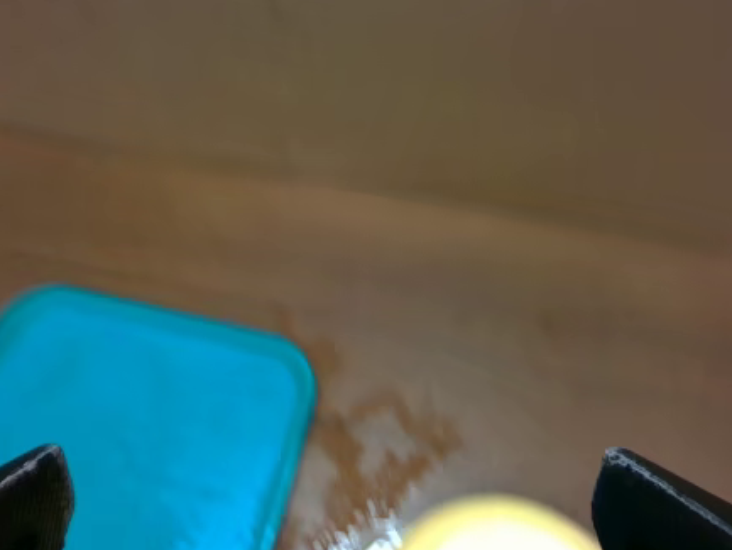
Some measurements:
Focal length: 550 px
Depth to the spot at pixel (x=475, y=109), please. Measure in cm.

around 49.0 cm

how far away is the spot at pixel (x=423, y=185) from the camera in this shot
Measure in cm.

around 57.2 cm

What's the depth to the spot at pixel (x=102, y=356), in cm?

around 46.2 cm

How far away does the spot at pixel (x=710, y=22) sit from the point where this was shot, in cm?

around 39.2 cm

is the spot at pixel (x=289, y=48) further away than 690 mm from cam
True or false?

false

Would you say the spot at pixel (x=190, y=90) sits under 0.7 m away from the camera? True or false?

true

